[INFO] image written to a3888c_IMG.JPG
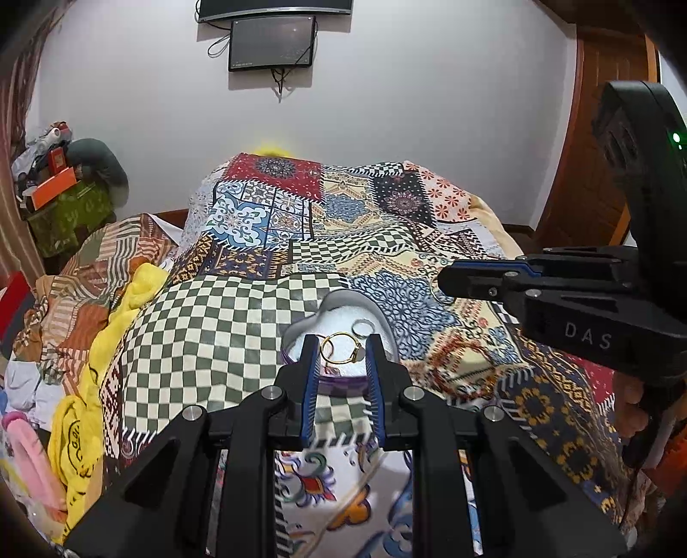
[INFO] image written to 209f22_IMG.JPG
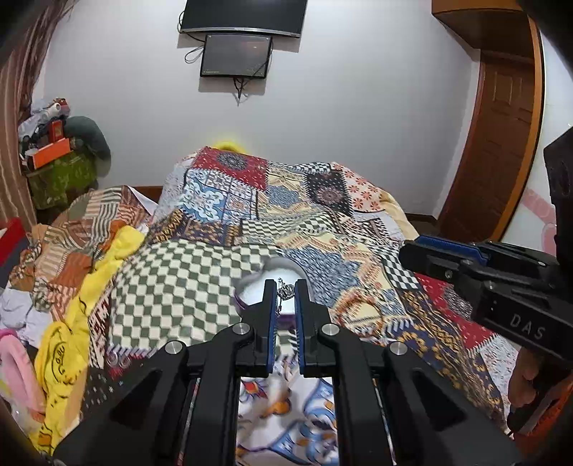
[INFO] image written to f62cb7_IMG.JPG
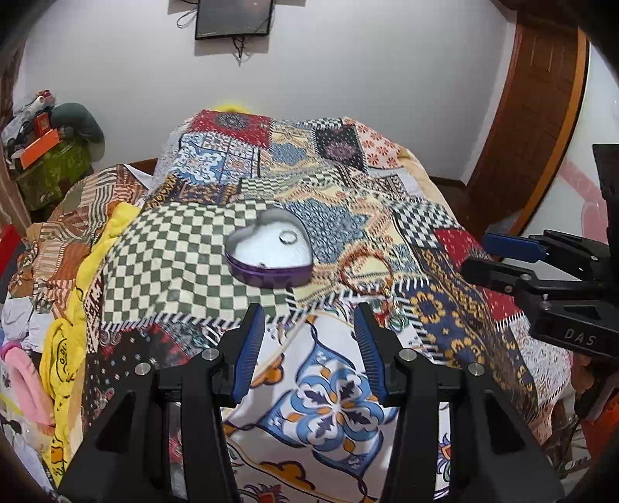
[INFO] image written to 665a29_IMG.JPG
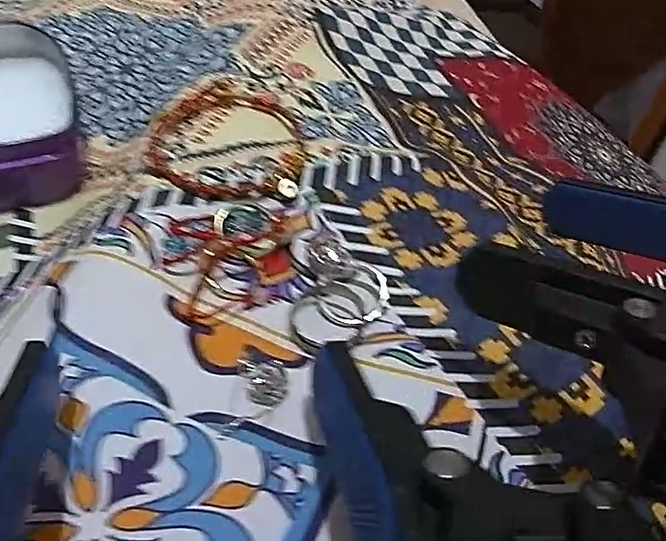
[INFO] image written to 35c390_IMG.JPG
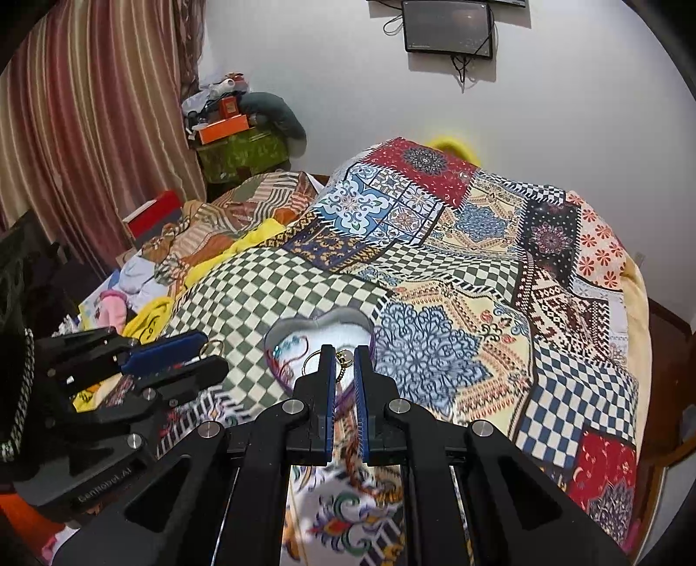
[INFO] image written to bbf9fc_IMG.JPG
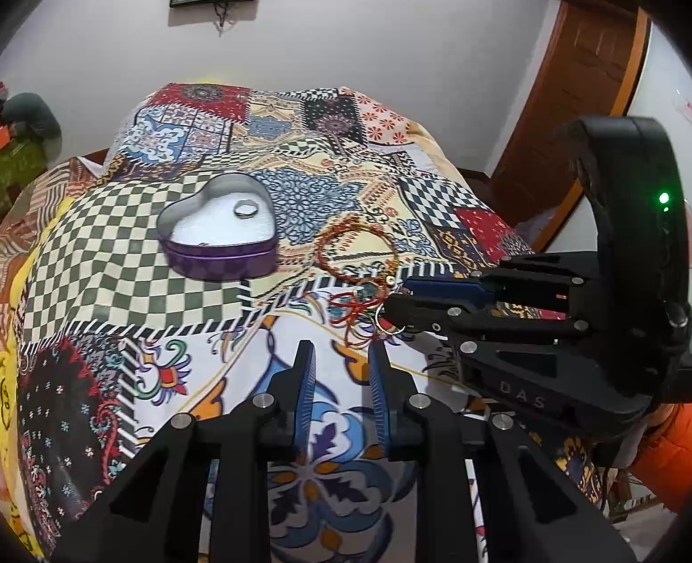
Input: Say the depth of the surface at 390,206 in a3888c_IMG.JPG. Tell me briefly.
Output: 658 millimetres from the camera.
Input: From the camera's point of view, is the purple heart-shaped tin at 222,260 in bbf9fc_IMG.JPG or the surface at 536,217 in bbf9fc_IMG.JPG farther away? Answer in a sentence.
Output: The surface at 536,217 in bbf9fc_IMG.JPG sits farther back.
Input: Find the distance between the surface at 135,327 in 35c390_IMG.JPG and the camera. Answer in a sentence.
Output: The surface at 135,327 in 35c390_IMG.JPG sits about 503 millimetres away.
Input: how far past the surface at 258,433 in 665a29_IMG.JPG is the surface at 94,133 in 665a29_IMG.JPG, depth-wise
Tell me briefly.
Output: Roughly 104 millimetres farther from the camera.
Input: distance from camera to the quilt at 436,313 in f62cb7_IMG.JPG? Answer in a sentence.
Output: I'd say 219 millimetres.
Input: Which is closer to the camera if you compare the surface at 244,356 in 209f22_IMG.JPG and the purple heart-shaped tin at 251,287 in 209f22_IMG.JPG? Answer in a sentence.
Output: It looks like the surface at 244,356 in 209f22_IMG.JPG is nearer.
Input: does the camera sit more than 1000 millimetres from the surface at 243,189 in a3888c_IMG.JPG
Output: No.
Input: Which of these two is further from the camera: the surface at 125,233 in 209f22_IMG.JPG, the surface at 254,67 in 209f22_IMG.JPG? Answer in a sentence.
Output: The surface at 254,67 in 209f22_IMG.JPG lies farther out.
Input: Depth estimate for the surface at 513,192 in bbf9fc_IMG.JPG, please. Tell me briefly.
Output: About 1673 millimetres from the camera.
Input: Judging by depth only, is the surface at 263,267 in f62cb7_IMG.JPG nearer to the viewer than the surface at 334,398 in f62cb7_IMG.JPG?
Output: No.
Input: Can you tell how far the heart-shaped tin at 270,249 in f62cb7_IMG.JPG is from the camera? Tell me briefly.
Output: 267 millimetres, roughly.
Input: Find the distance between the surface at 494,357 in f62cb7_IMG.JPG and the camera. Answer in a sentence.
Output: I'd estimate 171 millimetres.
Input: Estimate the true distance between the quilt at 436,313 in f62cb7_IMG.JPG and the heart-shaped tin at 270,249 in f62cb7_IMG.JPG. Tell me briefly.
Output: 196 millimetres or so.
